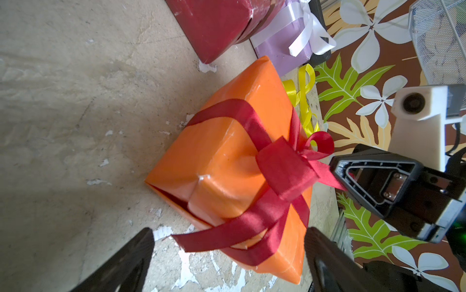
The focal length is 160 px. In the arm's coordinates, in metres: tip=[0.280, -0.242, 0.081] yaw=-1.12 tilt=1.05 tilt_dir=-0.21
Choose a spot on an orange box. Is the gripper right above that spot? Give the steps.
Orange box: pixel (207, 175)
Spot straight below the gripper: (232, 237)
Gap right in the image ≈ -0.024 m
Gap up in the image ≈ 0.031 m
Image right, in the arm's axes = (cos(yaw), sin(yaw)) = (cos(-1.12), sin(-1.12)) = (0.436, -0.900)
Image up, in the arm's axes = (-sin(yaw), cos(yaw)) = (0.900, 0.436)
Move = gap right × image right + gap up × image up = -0.024 × (0.436, -0.900) + 0.031 × (0.900, 0.436) = (0.017, 0.035) m
New position = tip + move = (0.280, -0.242) + (0.017, 0.035) = (0.297, -0.207) m
Distance to move = √(0.017² + 0.035²) = 0.039 m
Lined up (within 0.02 m)? 0.039 ≥ 0.02, so no
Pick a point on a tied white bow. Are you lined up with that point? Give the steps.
Tied white bow: pixel (296, 10)
Spot straight below the gripper: (232, 237)
Gap right in the image ≈ 0.122 m
Gap up in the image ≈ 0.270 m
Image right, in the arm's axes = (cos(yaw), sin(yaw)) = (cos(-1.12), sin(-1.12)) = (0.436, -0.900)
Image up, in the arm's axes = (-sin(yaw), cos(yaw)) = (0.900, 0.436)
Move = gap right × image right + gap up × image up = 0.122 × (0.436, -0.900) + 0.270 × (0.900, 0.436) = (0.296, 0.008) m
New position = tip + move = (0.280, -0.242) + (0.296, 0.008) = (0.576, -0.234) m
Distance to move = √(0.296² + 0.008²) = 0.296 m
Lined up (within 0.02 m)? 0.296 ≥ 0.02, so no
